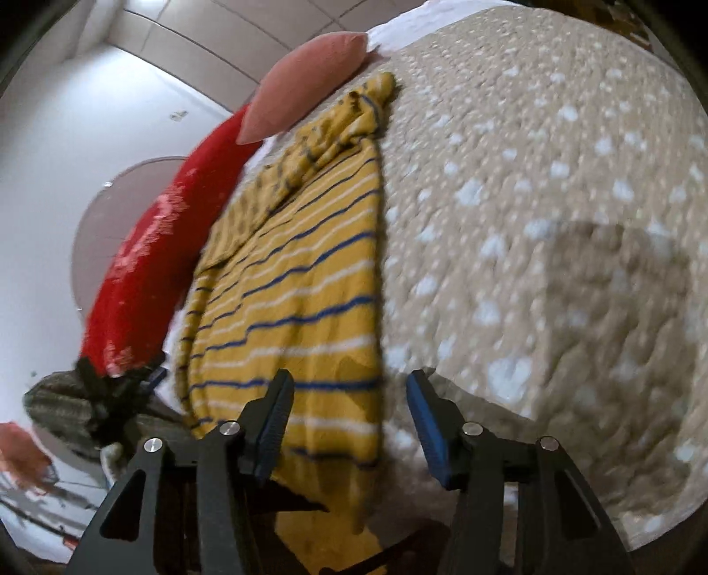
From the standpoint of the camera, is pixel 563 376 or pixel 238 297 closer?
pixel 563 376

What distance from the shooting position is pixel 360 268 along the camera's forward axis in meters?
0.150

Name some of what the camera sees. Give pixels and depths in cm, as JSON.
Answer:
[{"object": "pink pillow", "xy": [309, 89], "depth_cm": 46.7}]

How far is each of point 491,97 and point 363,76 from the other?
40.3cm

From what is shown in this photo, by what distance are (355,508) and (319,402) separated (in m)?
0.063

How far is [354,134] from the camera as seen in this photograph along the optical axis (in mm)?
219

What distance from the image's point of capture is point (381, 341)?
13.6cm

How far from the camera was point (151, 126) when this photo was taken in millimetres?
1318

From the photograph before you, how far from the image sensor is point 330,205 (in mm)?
211

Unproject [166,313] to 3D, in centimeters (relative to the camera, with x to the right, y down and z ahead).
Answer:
(-48.1, 2.4, 59.8)

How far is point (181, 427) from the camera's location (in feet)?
1.828

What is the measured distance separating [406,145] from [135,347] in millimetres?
718

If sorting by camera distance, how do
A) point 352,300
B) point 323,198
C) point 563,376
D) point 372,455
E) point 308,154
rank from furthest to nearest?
point 308,154 > point 323,198 > point 352,300 > point 372,455 > point 563,376

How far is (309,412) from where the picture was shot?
0.145 m

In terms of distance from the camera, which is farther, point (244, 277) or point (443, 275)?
point (244, 277)

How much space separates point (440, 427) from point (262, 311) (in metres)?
0.166

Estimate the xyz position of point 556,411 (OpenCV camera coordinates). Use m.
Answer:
(0.073, 0.037, 0.070)

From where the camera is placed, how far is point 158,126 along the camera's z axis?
1.359 meters
